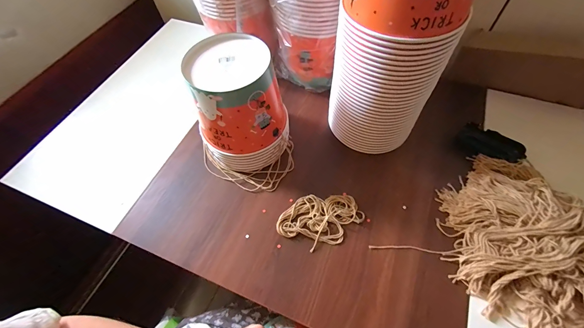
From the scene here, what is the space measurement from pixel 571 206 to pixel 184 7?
130.9 cm

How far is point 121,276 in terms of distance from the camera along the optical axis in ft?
3.926

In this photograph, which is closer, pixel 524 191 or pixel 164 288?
pixel 524 191

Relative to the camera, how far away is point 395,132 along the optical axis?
1.628ft

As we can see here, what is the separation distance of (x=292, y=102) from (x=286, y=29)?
0.148 meters

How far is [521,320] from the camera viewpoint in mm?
360

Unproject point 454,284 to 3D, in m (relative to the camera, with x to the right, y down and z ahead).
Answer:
(0.240, 0.178, 0.391)

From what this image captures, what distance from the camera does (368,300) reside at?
1.267ft

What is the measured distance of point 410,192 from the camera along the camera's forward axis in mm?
475

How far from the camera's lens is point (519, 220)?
39.7cm

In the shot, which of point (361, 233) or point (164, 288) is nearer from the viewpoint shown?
point (361, 233)

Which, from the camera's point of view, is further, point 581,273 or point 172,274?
point 172,274

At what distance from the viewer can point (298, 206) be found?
0.461 metres

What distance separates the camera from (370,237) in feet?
1.417

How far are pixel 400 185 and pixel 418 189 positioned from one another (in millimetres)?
30

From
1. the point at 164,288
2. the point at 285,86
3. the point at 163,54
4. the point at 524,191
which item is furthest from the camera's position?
the point at 164,288

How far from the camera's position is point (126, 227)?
18.16 inches

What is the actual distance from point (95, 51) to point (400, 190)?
3.355 feet

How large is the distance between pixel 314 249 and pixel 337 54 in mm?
311

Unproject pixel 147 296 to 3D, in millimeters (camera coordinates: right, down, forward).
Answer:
(-669, 615, 1239)

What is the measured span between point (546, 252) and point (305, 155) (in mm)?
385

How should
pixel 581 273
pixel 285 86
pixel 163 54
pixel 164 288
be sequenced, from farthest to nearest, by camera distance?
pixel 164 288, pixel 163 54, pixel 285 86, pixel 581 273

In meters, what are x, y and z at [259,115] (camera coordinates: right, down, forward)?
(-0.051, -0.075, 0.415)
